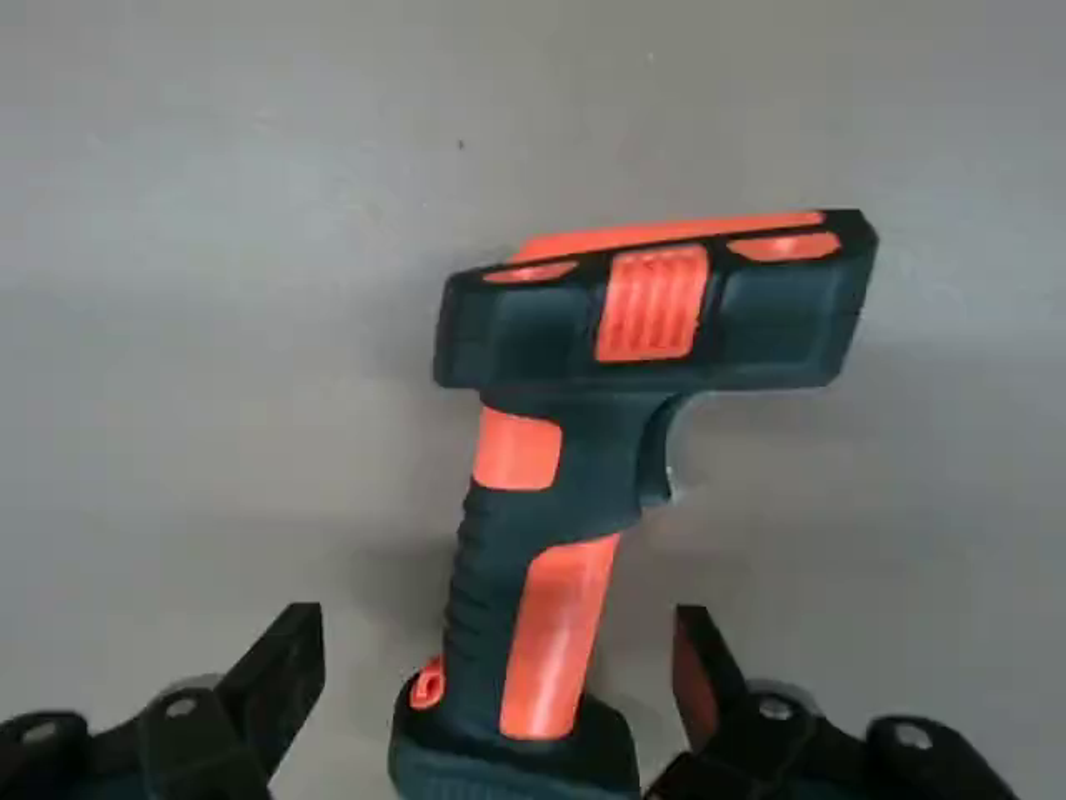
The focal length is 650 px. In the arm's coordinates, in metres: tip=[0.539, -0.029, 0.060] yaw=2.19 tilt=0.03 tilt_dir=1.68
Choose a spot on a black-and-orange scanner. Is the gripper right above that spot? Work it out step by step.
Black-and-orange scanner: pixel (587, 337)
Going straight down, the gripper lands at: (504, 591)
Error right in the picture ≈ 0.020 m
Error up in the picture ≈ 0.067 m
Picture right, in the arm's axes = (cos(yaw), sin(yaw)) = (cos(2.19), sin(2.19)) = (-0.580, 0.814)
Picture up, in the arm's axes = (-sin(yaw), cos(yaw)) = (-0.814, -0.580)
Move = error right × picture right + error up × picture up = 0.020 × (-0.580, 0.814) + 0.067 × (-0.814, -0.580) = (-0.066, -0.023) m
Target = tip + move = (0.539, -0.029) + (-0.066, -0.023) = (0.473, -0.052) m
Distance to move = √((-0.066)² + (-0.023)²) = 0.070 m
Lined up (within 0.02 m)? 0.070 ≥ 0.02, so no
